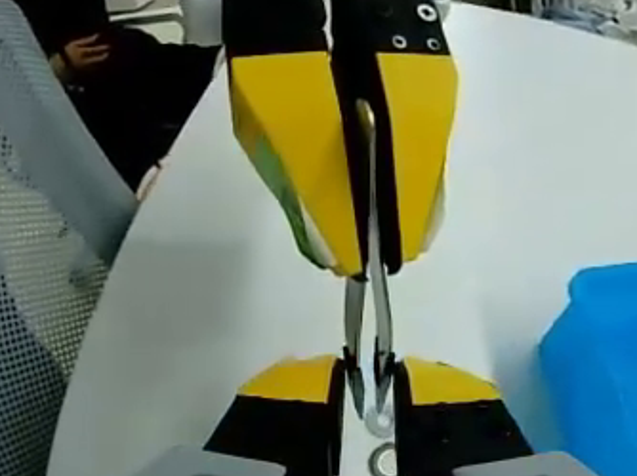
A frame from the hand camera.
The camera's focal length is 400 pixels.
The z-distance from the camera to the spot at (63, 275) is 21 centimeters.
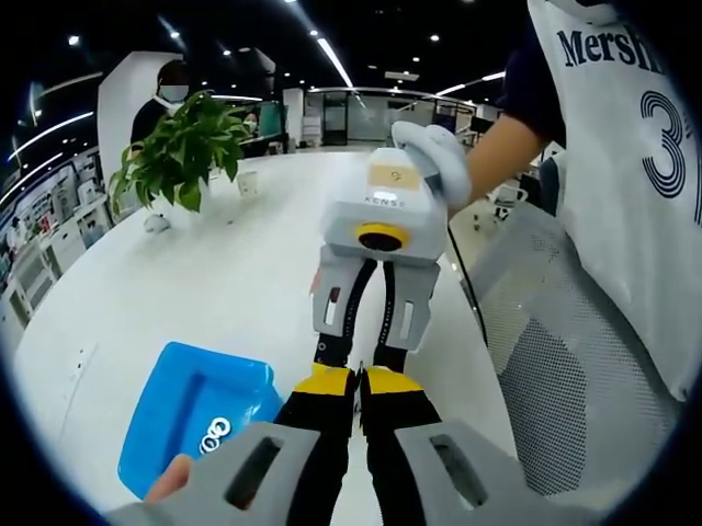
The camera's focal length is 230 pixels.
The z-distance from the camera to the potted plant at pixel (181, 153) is 31 centimeters.
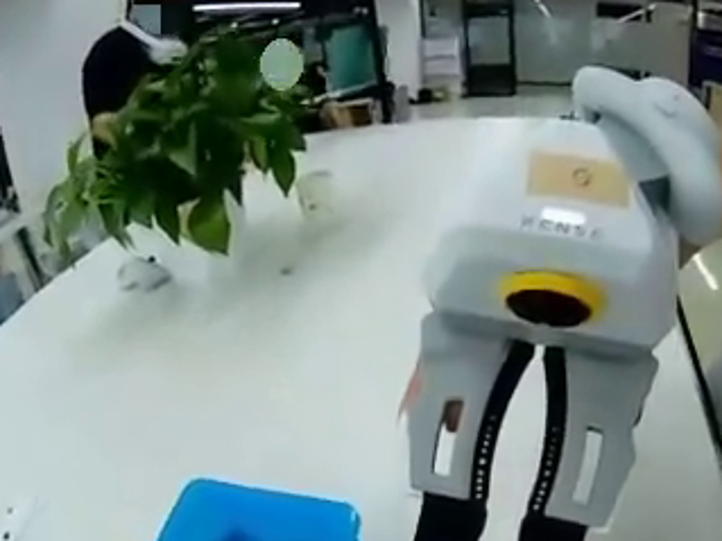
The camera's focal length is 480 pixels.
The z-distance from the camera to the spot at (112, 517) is 32 centimeters.
